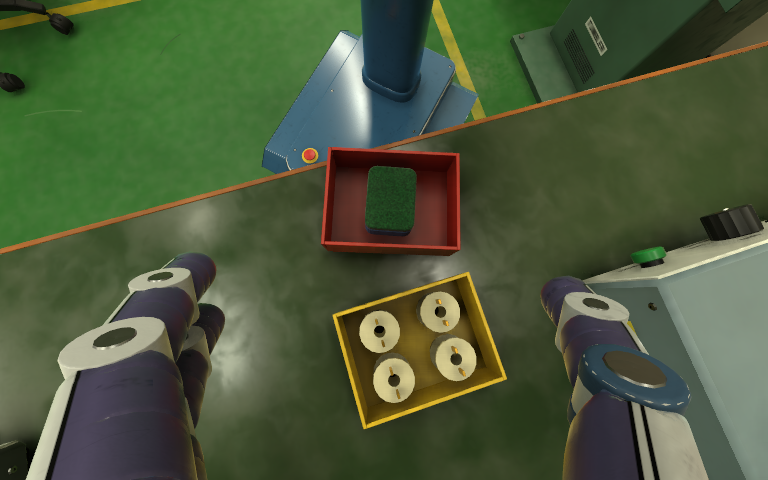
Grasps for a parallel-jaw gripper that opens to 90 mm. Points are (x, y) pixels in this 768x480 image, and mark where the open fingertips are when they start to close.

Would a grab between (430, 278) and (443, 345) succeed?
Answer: No

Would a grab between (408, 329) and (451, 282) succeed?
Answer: Yes

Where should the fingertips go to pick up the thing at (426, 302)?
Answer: [[405, 315], [466, 310]]

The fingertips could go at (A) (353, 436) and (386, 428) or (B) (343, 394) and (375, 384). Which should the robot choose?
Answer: B

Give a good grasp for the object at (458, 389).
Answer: [[325, 340], [367, 338]]

